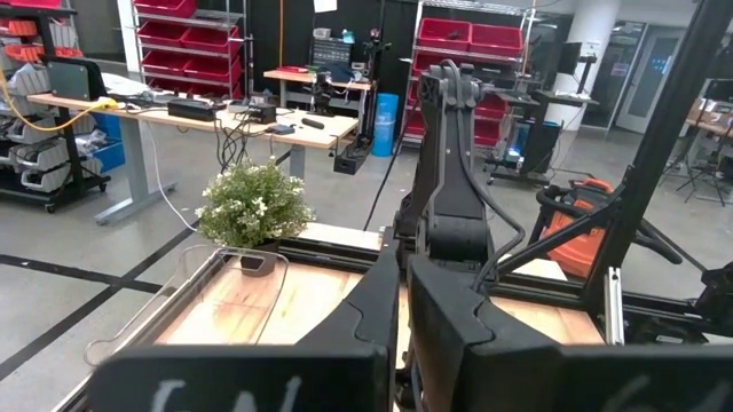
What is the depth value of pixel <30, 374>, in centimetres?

139.3 centimetres

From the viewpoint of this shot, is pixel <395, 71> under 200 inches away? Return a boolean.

true

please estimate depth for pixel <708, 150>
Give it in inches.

176.1 inches

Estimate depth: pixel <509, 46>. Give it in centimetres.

392.7 centimetres

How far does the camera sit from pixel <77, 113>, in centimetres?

240.8 centimetres

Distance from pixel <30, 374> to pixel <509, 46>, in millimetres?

4437 millimetres

